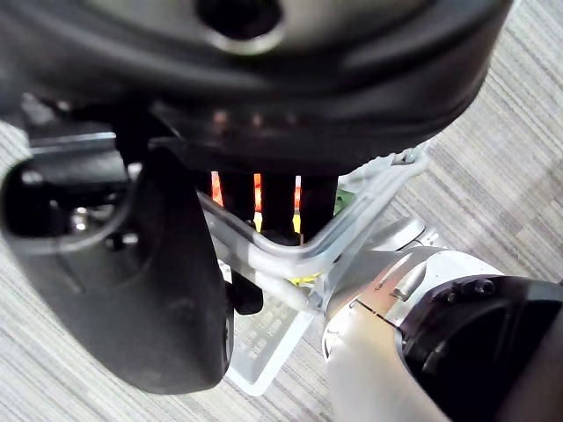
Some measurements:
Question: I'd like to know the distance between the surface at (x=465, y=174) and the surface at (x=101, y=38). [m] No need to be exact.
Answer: 0.74 m.

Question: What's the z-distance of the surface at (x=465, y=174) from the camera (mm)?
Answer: 622 mm.

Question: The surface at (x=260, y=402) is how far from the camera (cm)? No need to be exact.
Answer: 82 cm.

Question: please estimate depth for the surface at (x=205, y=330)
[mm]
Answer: 63 mm.

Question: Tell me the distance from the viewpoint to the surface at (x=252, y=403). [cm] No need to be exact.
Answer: 83 cm.

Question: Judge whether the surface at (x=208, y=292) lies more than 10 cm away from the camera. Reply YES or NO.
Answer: NO.

